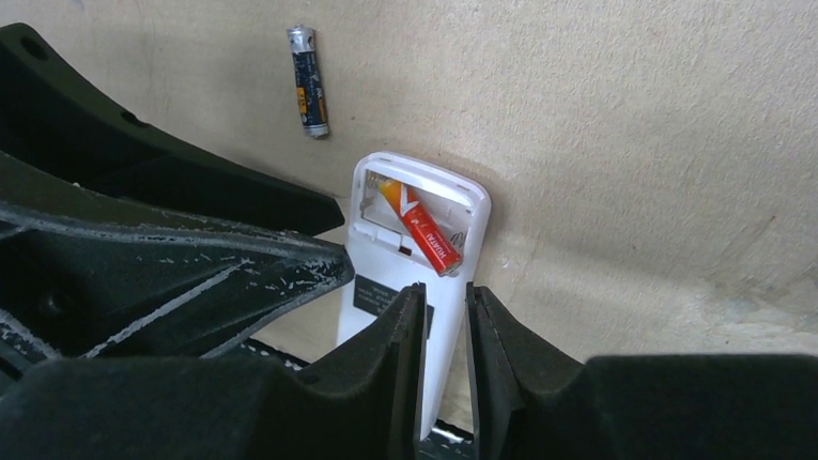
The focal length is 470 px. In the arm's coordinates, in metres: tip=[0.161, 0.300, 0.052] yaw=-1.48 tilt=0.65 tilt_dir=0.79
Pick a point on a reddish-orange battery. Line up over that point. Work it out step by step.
Reddish-orange battery: pixel (445, 259)
Where the gripper would land: (479, 259)
Gap right in the image ~ -0.010 m
Gap up in the image ~ 0.002 m
Image right, in the arm's axes = (cos(yaw), sin(yaw)) = (cos(-1.48), sin(-1.48)) = (0.091, -0.996)
Image up, in the arm's axes = (-sin(yaw), cos(yaw)) = (0.996, 0.091)
Move = gap right * image right + gap up * image up = -0.010 * (0.091, -0.996) + 0.002 * (0.996, 0.091) = (0.001, 0.010) m
New position = tip + move = (0.161, 0.300) + (0.001, 0.010) = (0.162, 0.310) m
Distance to move = sqrt(0.001**2 + 0.010**2) = 0.010 m
Lined up before the move (within 0.02 m)? 0.010 < 0.02, so yes
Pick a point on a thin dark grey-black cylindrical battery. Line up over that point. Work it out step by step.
Thin dark grey-black cylindrical battery: pixel (309, 90)
Where the gripper would land: (479, 259)
Gap right in the image ~ -0.074 m
Gap up in the image ~ 0.058 m
Image right, in the arm's axes = (cos(yaw), sin(yaw)) = (cos(-1.48), sin(-1.48)) = (0.091, -0.996)
Image up, in the arm's axes = (-sin(yaw), cos(yaw)) = (0.996, 0.091)
Move = gap right * image right + gap up * image up = -0.074 * (0.091, -0.996) + 0.058 * (0.996, 0.091) = (0.051, 0.079) m
New position = tip + move = (0.161, 0.300) + (0.051, 0.079) = (0.212, 0.379) m
Distance to move = sqrt(0.051**2 + 0.079**2) = 0.094 m
Lined up before the move (within 0.02 m)? 0.094 >= 0.02, so no
